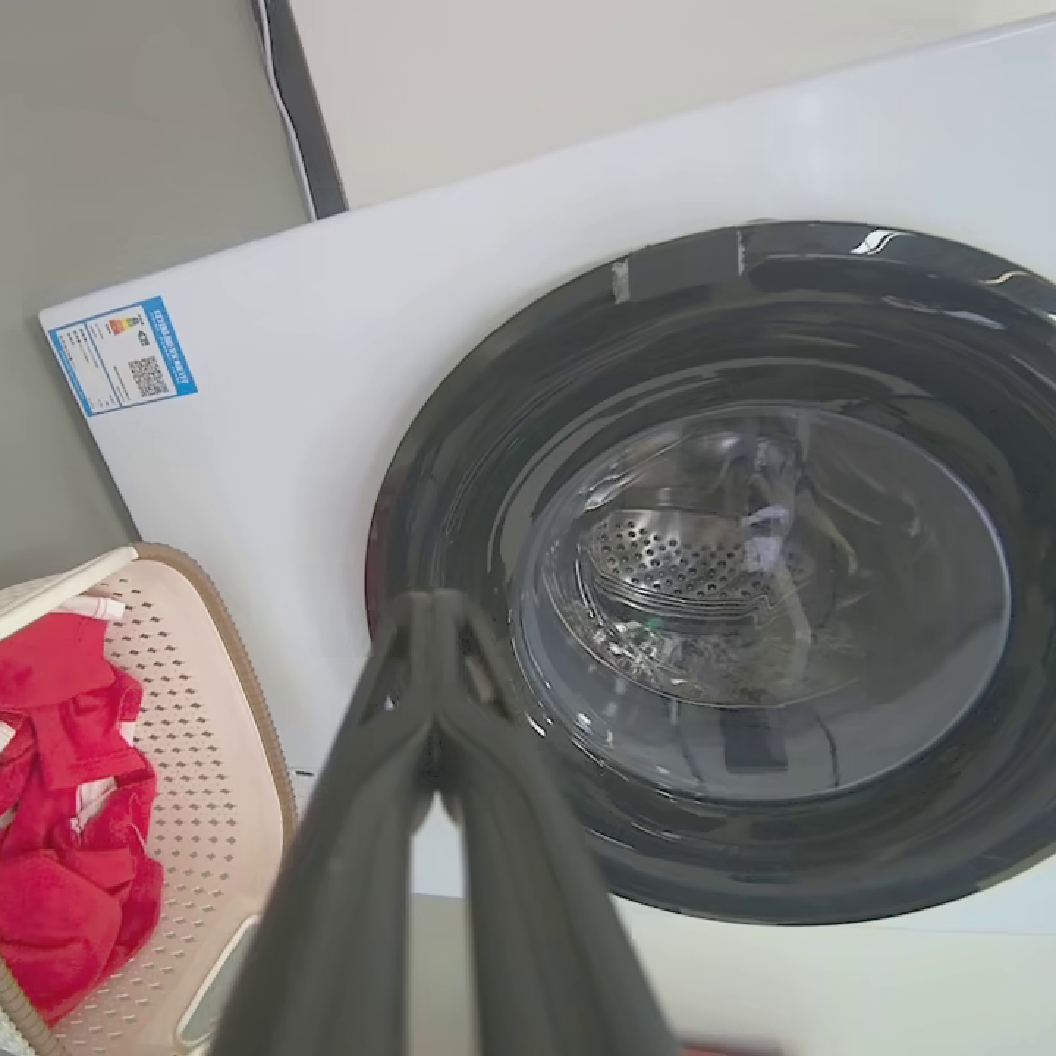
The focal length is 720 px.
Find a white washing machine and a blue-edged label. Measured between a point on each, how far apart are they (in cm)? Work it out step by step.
White washing machine: pixel (851, 386), depth ~ 39.5 cm
Blue-edged label: pixel (115, 349), depth ~ 48.6 cm
Gap in the image plane ~ 45.1 cm
Depth gap = 48.6 - 39.5 = 9.1 cm
Straight-line distance = sqrt(gap in the image plane**2 + depth gap**2) = sqrt(45.1**2 + 9.1**2) = 46.0 cm
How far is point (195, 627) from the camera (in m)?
0.480
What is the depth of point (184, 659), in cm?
49.5
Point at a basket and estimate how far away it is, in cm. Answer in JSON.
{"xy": [206, 731], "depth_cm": 51.6}
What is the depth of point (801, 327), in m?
0.379
